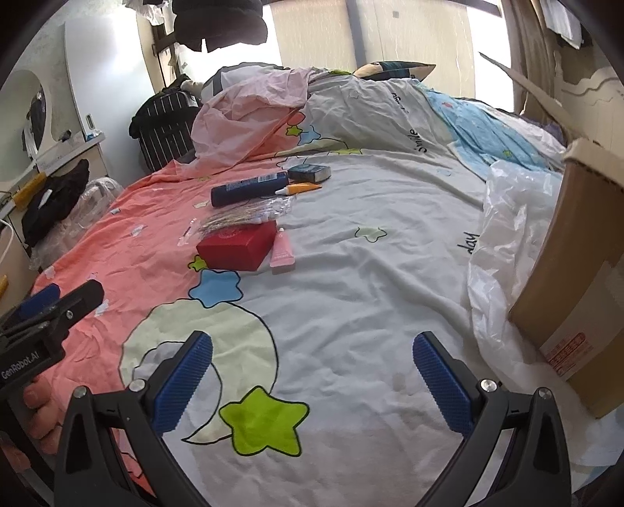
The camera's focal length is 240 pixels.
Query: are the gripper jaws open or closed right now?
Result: They're open, with a wide gap between the two blue pads.
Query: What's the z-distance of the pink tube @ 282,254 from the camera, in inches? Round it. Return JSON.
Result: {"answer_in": 9}
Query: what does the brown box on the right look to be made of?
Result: It looks like cardboard.
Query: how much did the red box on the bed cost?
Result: Can't tell, there's no readable price on it in the photo.
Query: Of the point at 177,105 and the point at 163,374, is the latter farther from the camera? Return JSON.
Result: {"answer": false}
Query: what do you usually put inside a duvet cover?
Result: a duvet or comforter
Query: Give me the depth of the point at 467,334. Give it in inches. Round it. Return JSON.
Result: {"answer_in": 6}
